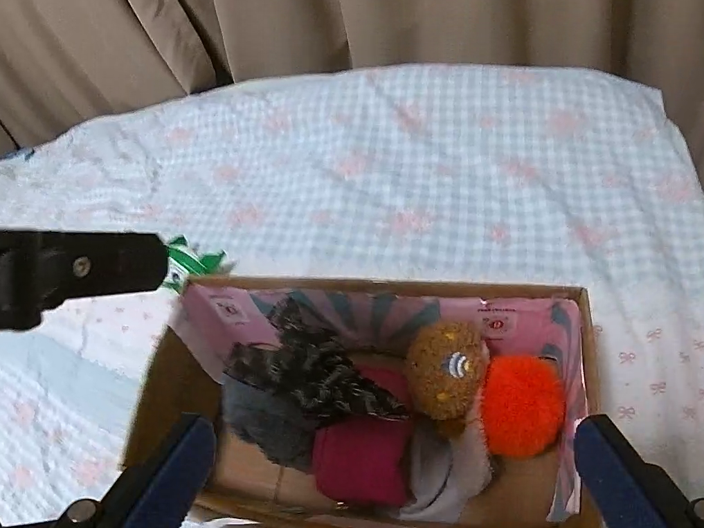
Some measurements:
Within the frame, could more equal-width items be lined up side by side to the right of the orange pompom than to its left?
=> No.
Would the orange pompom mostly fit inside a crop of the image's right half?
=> Yes.
